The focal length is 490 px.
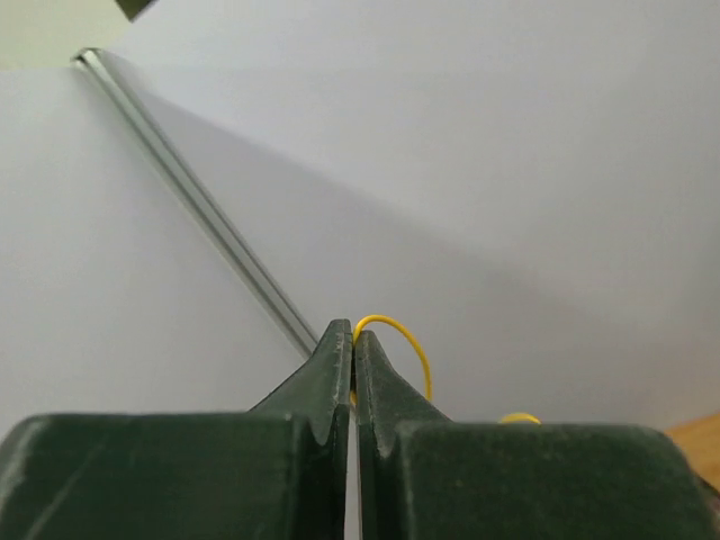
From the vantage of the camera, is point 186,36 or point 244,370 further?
point 244,370

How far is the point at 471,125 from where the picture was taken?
0.630 m

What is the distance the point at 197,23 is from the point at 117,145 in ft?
0.626

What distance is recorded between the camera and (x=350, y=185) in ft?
2.249

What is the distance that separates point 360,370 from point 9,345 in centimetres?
48.4

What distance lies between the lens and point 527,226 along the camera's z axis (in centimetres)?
67.5

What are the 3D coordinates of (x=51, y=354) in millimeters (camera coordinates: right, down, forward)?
(-311, 86, 482)

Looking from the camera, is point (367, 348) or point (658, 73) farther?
point (658, 73)

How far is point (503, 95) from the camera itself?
61.0 cm

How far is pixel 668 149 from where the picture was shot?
609 mm

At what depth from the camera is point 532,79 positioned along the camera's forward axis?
59.8cm

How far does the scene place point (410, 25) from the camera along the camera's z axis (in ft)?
1.943

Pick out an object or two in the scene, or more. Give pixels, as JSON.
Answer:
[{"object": "yellow cable", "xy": [419, 348]}]

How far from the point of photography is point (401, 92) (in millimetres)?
626

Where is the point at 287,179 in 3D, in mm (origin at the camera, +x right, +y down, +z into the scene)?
(-104, -129, 694)

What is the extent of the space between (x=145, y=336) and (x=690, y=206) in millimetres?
712

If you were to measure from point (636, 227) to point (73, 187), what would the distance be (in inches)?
28.07

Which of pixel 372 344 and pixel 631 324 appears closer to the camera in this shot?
pixel 372 344
